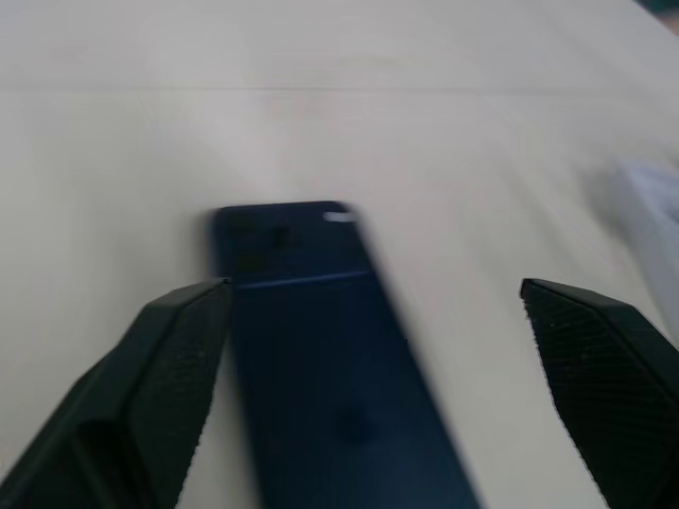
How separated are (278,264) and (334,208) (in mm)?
42

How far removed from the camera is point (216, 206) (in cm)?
17.2

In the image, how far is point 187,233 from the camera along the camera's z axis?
161mm

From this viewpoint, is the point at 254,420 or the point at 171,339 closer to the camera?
the point at 171,339

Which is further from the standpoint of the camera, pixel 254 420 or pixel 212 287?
pixel 254 420

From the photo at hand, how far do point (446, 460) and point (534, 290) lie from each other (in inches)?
3.02

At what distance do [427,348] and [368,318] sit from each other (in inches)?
1.01

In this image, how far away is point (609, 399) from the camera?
0.070m

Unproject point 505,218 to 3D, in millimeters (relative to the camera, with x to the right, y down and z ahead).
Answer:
(91, -20, 228)

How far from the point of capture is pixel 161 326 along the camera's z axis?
0.069 m

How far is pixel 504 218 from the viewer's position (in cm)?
22.8

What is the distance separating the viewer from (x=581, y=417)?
77 millimetres

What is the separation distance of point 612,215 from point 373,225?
0.169 meters

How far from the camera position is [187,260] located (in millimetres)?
155

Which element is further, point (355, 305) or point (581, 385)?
point (355, 305)

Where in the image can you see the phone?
(318, 350)

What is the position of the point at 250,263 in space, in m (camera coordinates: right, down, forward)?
(-0.034, 0.003, 0.162)

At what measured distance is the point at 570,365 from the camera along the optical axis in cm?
8.1
